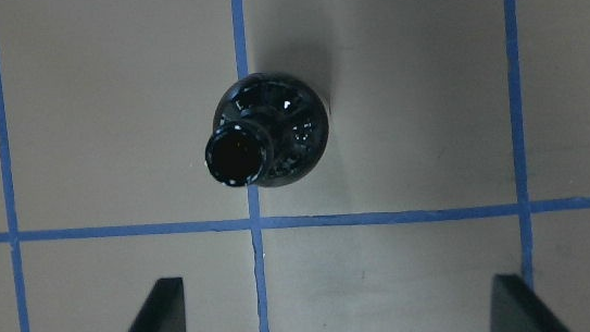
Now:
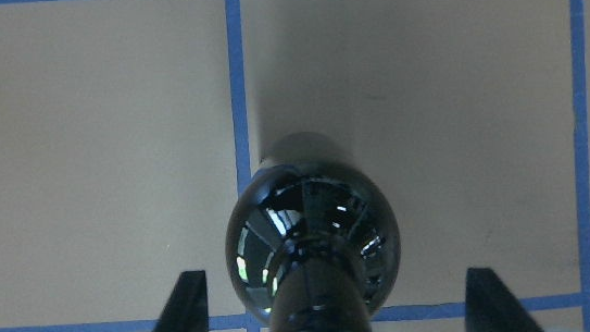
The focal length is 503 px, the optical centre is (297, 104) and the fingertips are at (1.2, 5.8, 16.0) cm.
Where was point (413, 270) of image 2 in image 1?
[379, 184]
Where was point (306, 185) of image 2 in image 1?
[265, 85]
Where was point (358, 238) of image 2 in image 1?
[295, 119]
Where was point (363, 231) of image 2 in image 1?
[300, 117]
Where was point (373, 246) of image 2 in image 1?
[306, 128]
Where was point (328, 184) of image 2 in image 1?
[282, 86]
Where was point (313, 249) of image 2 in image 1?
[259, 113]
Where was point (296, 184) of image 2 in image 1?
[258, 84]
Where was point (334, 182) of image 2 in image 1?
[286, 86]
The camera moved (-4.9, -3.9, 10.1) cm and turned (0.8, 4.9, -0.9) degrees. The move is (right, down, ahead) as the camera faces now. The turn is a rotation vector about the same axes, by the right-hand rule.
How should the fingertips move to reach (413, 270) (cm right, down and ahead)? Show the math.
Match in image 1: (379, 184)
Lens distortion: small
Without the rotation = (379, 184) rotated by (-0.8, -4.9, 0.9) degrees = (334, 191)
Disparity in x = 334 − 413 = -79 px
Pixels from centre = 334 − 297 = 37 px
Depth = (focal length × move right − pixels from centre × move ahead) ÷ disparity = (503 × (-4.9) − 37 × 10.1) ÷ (-79) = (-2464.7 − 373.7) ÷ (-79) = -2838.4 ÷ (-79) = 35.9 cm
Right of the camera = (x − centre x) × depth ÷ focal length = (413 − 297) × 35.9 ÷ 503 = 8.3 cm
Down from the camera = (y − centre y) × depth ÷ focal length = (270 − 104) × 35.9 ÷ 503 = 11.8 cm
From the fingertips = (right, down, depth) − fingertips = (8.3, 11.8, 35.9) − (1.2, 5.8, 16.0) = (7.1, 6.0, 19.9) cm
If I closed now, would that point be between the fingertips? no
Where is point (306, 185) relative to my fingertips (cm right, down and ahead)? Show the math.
Match in image 1: (265, 85)
Lens distortion: small
Without the rotation = (265, 85) rotated by (-0.8, -4.9, 0.9) degrees = (222, 91)
Disparity in y = 91 − 185 = -94 px
Pixels from centre = 91 − 104 = -13 px
Depth = (focal length × move down − pixels from centre × move ahead) ÷ disparity = (503 × (-3.9) − (-13) × 10.1) ÷ (-94) = (-1961.7 − (-131.3)) ÷ (-94) = -1830.4 ÷ (-94) = 19.5 cm
Right of the camera = (x − centre x) × depth ÷ focal length = (306 − 297) × 19.5 ÷ 503 = 0.3 cm
Down from the camera = (y − centre y) × depth ÷ focal length = (185 − 104) × 19.5 ÷ 503 = 3.1 cm
From the fingertips = (right, down, depth) − fingertips = (0.3, 3.1, 19.5) − (1.2, 5.8, 16.0) = (-0.9, -2.7, 3.5) cm
If I closed now, would that point be between the fingertips? no
